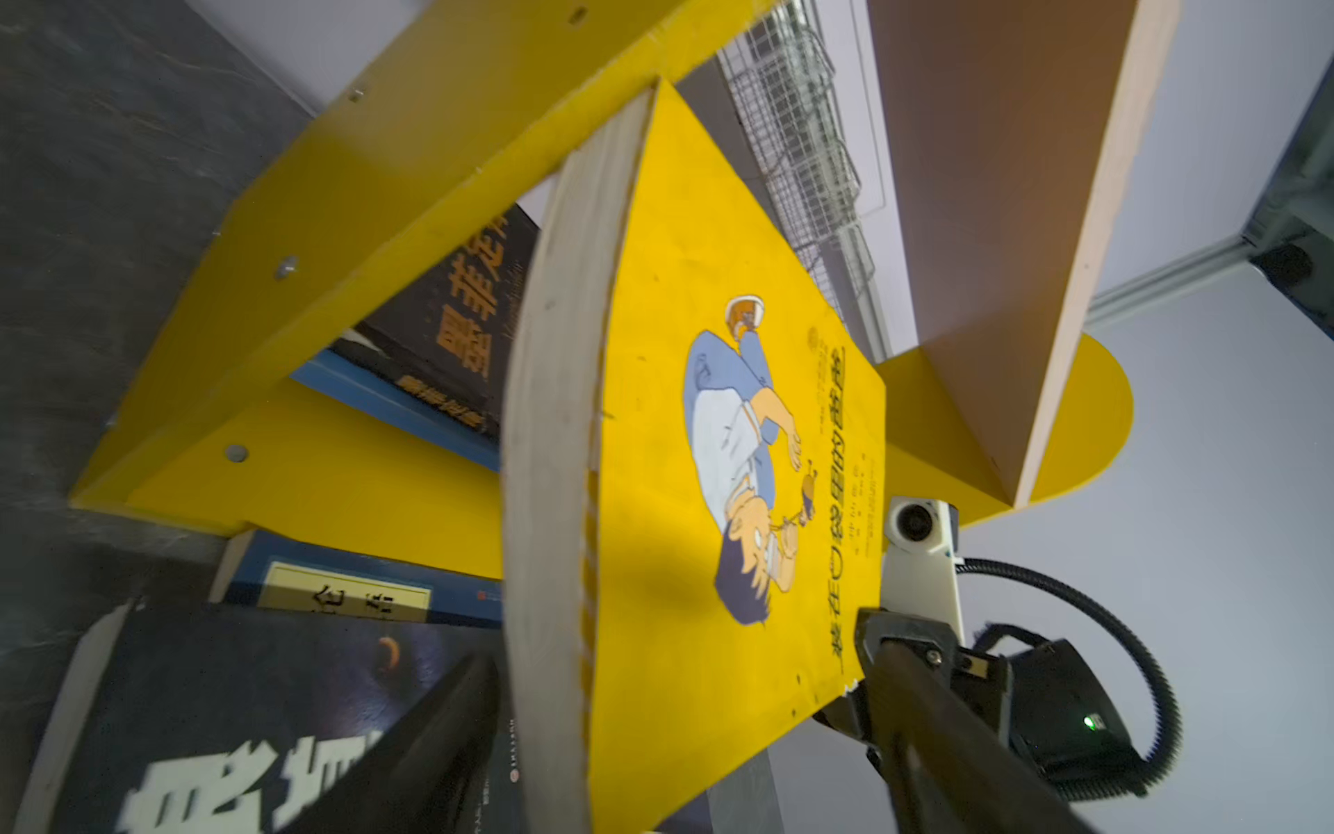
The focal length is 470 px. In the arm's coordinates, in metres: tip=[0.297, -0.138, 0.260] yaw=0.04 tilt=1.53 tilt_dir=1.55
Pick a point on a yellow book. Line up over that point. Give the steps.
Yellow book: pixel (692, 467)
Spot straight below the gripper: (637, 689)
Gap right in the picture ≈ -0.012 m (measured in the arm's xy plane; from this camera angle, the point appears right of the landing spot)
Gap up in the picture ≈ 0.043 m
Picture right, in the arm's axes = (cos(yaw), sin(yaw)) = (cos(0.04), sin(0.04)) = (0.999, 0.040)
Picture up, in the arm's axes = (-sin(yaw), cos(yaw)) = (-0.040, 0.999)
Move = gap right × picture right + gap up × picture up = -0.012 × (0.999, 0.040) + 0.043 × (-0.040, 0.999) = (-0.014, 0.042) m
New position = tip + move = (0.297, -0.138) + (-0.014, 0.042) = (0.283, -0.096) m
Distance to move = √((-0.014)² + 0.042²) = 0.044 m
Lined up to begin with (within 0.02 m)? 0.044 ≥ 0.02, so no
